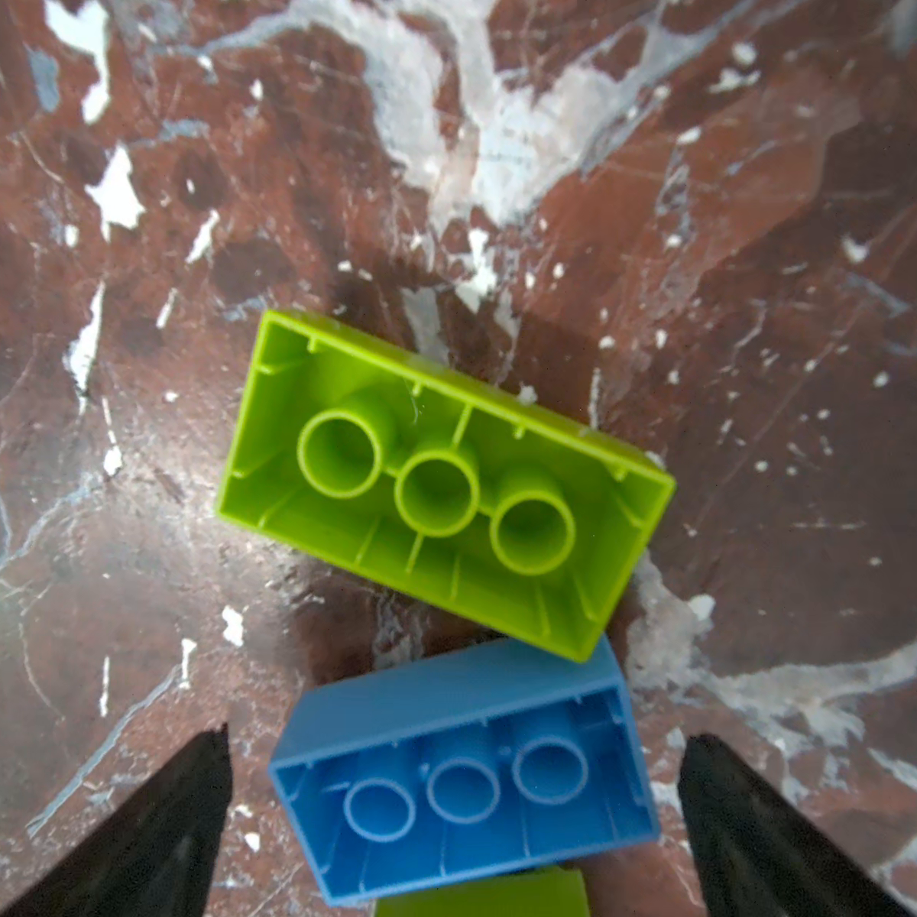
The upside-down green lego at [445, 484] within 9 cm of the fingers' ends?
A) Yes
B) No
A

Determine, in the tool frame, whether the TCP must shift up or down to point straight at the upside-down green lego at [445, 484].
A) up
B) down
A

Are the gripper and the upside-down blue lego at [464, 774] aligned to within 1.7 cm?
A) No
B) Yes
B

